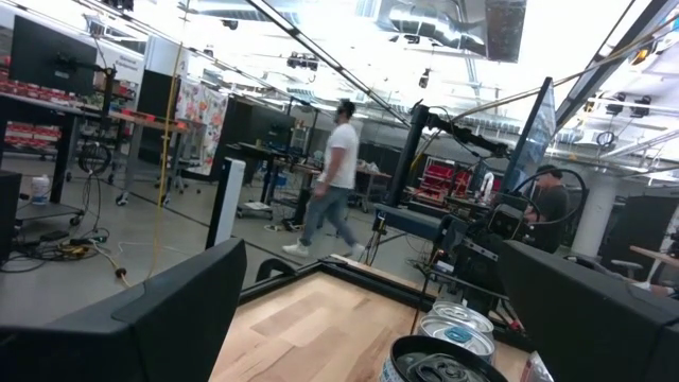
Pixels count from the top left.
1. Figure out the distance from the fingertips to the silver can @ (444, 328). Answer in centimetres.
17.2 centimetres
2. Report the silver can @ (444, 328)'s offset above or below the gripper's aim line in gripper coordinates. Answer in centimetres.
down by 12.1 centimetres
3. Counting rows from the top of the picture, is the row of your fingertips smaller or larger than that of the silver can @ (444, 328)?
smaller
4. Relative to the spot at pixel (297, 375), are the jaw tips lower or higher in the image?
higher
